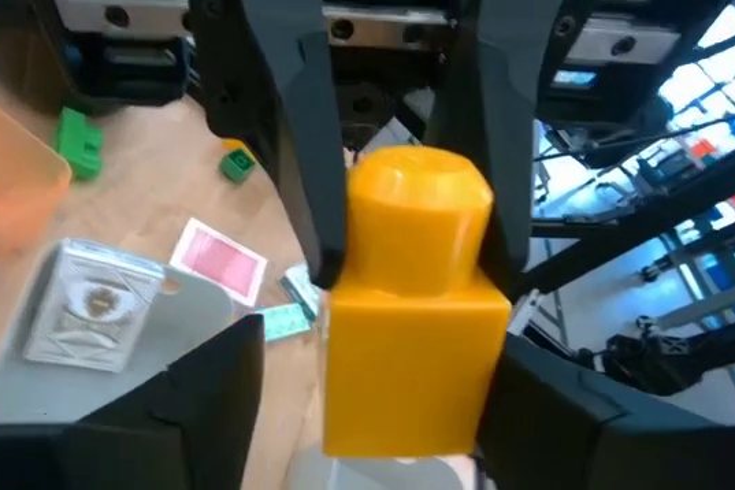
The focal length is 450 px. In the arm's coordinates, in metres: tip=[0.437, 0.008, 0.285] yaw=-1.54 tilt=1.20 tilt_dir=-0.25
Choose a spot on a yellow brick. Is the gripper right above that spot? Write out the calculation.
Yellow brick: at (414, 303)
Spot straight below the gripper: (353, 326)
Error right in the picture ~ -0.013 m, ignoring height (the point only appears right of the landing spot because of the viewpoint)
Error up in the picture ~ -0.017 m, ignoring height (the point only appears above the landing spot because of the viewpoint)
Picture right, in the arm's axes = (cos(yaw), sin(yaw)) = (cos(-1.54), sin(-1.54)) = (0.031, -1.000)
Picture up, in the arm's axes = (-sin(yaw), cos(yaw)) = (1.000, 0.031)
Move = error right * picture right + error up * picture up = -0.013 * (0.031, -1.000) + (-0.017) * (1.000, 0.031) = (-0.017, 0.012) m
Goal = tip + move = (0.437, 0.008) + (-0.017, 0.012) = (0.420, 0.020) m
Distance to move = sqrt((-0.017)**2 + 0.012**2) = 0.021 m
Lined up (within 0.02 m)? 0.021 >= 0.02, so no
